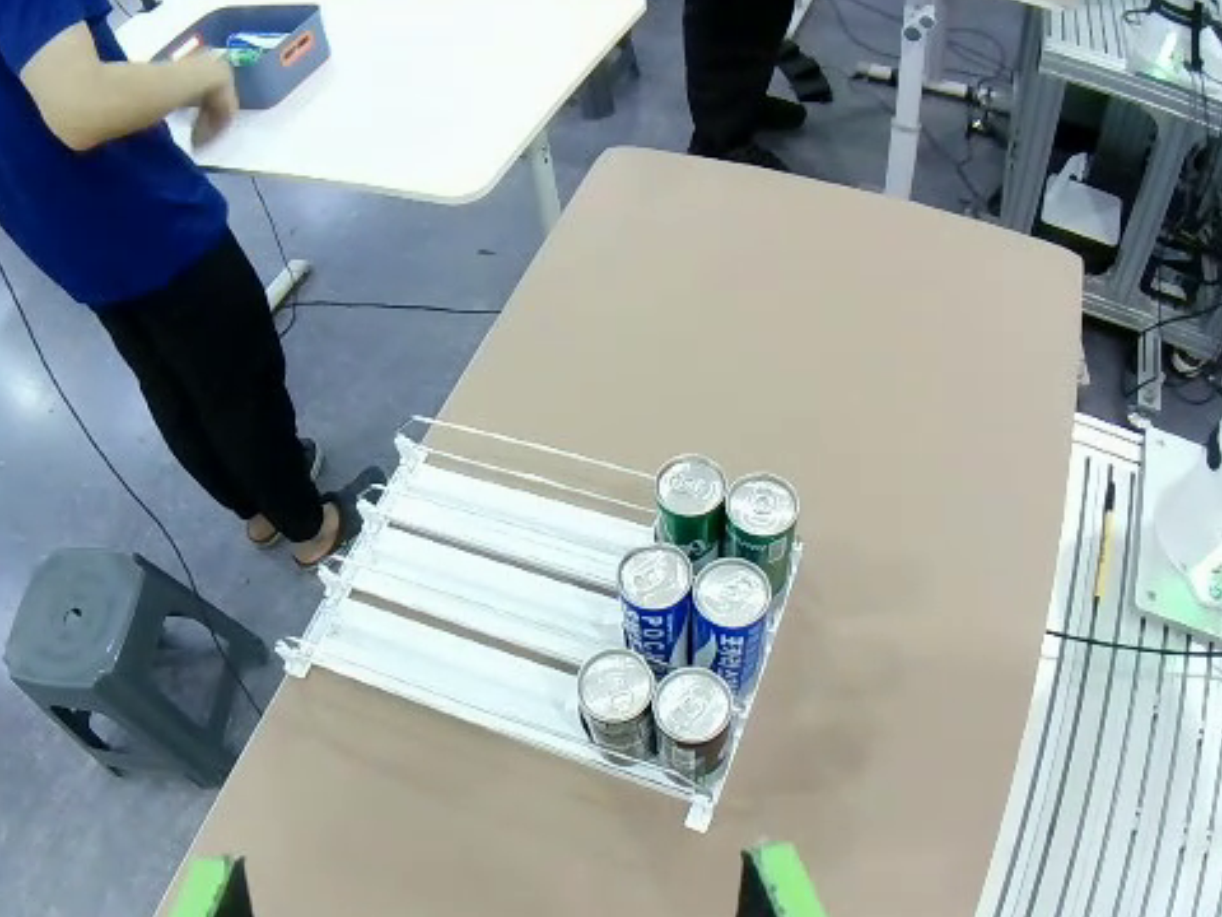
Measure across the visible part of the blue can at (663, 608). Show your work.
Real size: about 4.6 cm
Opposite edges: (622, 608), (691, 608)
Size in pixels = 691 - 622 = 69 px
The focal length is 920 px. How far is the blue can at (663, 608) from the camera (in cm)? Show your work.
Distance from the camera = focal length * real size / size in pixels = 920 * 4.6 / 69 = 61.3 cm
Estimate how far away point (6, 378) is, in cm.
244.1
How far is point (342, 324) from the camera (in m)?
2.240
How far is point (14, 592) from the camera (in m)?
2.036
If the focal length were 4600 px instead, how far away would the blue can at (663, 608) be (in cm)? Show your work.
Distance from the camera = focal length * real size / size in pixels = 4600 * 4.6 / 69 = 306.7 cm
